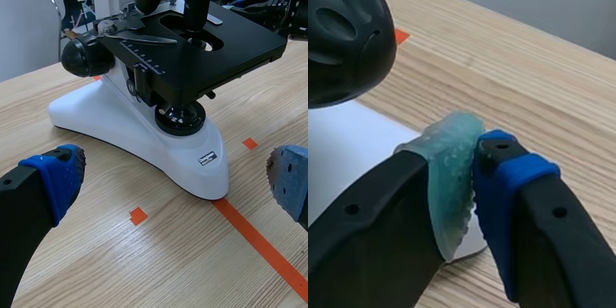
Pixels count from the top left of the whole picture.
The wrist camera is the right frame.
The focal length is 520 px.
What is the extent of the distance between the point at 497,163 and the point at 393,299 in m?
0.033

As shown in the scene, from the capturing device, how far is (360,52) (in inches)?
5.93

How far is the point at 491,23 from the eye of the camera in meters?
0.390

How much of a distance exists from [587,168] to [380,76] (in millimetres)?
171

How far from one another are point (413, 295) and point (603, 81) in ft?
0.908

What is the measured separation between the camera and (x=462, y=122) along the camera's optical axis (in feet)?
0.410

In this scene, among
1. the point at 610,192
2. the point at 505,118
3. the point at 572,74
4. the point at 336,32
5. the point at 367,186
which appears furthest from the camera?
the point at 572,74

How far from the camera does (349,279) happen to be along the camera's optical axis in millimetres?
85

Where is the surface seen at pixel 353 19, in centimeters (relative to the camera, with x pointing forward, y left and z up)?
(14.8, 3.0, 3.8)

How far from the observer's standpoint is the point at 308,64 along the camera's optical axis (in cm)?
14.8

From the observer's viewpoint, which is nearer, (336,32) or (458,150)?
(458,150)

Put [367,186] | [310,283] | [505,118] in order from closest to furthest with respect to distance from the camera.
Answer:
[310,283] < [367,186] < [505,118]

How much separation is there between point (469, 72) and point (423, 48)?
0.038 meters

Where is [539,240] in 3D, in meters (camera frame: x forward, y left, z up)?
(0.085, -0.013, -0.014)

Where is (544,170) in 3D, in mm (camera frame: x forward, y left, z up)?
(101, -16, -3)

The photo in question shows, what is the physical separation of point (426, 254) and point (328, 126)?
12.6 cm

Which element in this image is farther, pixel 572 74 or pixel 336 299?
pixel 572 74

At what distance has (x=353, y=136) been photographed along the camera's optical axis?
0.228m

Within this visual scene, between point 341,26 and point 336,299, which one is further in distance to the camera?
point 341,26

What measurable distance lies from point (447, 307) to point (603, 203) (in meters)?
0.104

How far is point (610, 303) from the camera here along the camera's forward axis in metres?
0.068

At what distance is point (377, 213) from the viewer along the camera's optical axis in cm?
9.0

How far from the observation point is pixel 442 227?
11.9cm
